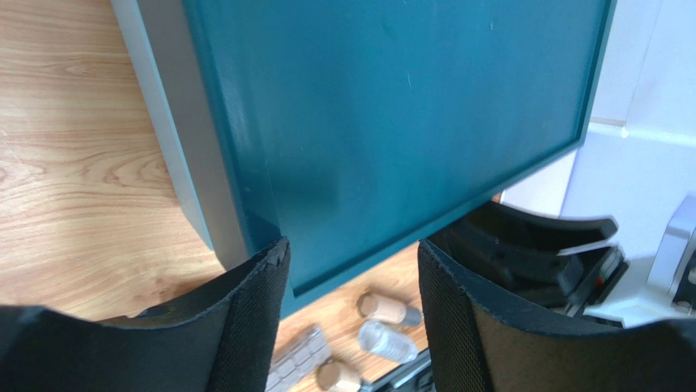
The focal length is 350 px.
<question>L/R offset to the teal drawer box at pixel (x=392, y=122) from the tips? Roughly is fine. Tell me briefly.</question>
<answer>Looks like 20 millimeters to the right.</answer>
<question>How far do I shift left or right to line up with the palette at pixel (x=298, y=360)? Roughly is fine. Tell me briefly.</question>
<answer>Around 62 millimeters to the left.</answer>
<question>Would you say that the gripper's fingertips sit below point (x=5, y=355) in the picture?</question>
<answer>No.</answer>
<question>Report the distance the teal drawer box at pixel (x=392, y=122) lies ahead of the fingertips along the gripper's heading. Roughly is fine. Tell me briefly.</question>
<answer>Approx. 60 millimeters.</answer>
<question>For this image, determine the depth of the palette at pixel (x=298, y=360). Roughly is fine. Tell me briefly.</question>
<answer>Roughly 404 millimeters.</answer>
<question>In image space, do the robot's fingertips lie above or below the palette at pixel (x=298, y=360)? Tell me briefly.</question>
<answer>The robot's fingertips appear above the palette at pixel (x=298, y=360) in the picture.</answer>
